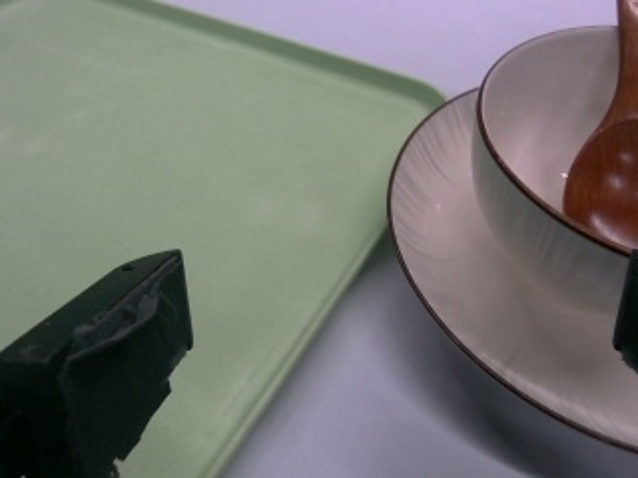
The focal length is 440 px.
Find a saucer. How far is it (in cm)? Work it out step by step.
Pixel: (533, 335)
Edge pixels: (409, 138), (613, 442)
Apparent span = √((613 − 409)² + (442 − 138)²) = 366 px
Physical span ≈ 13.5 cm
Distance = focal length × physical span ÷ apparent span = 440 × 13.5 ÷ 366 = 16.2 cm
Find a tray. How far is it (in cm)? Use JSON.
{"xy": [154, 132], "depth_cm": 24.5}
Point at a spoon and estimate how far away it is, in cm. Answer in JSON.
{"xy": [631, 194], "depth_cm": 15.5}
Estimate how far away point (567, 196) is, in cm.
16.0
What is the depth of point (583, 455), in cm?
14.3
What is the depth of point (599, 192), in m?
0.16
